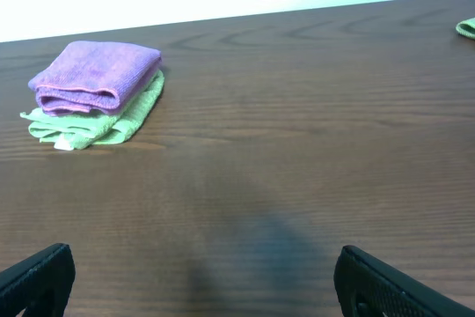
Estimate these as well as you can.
1. gap between jaw tips and the purple cloth at (x=98, y=71)? Use millimetres. Leave out the unit.
286
2. How far left or right should I steer the arm to line up with the green cloth at (x=77, y=130)? Use millimetres.
left: 137
